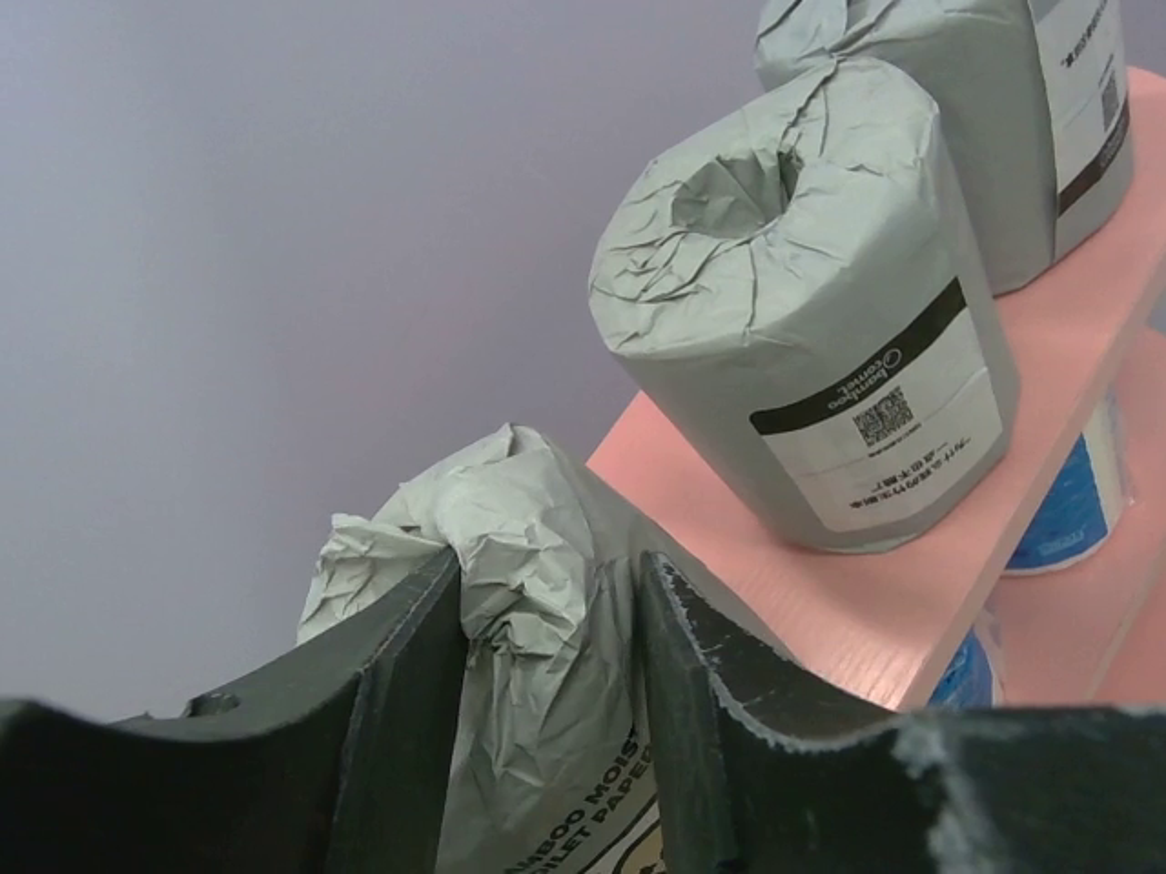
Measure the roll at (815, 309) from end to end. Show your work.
Real size: about 13.8 cm
Edge pixels: (717, 124), (929, 525)
Size in the image = sqrt((929 - 717)^2 + (525 - 124)^2) = 454 px
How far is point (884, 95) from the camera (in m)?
0.180
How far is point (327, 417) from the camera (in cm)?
36.0
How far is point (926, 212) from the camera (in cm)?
16.0
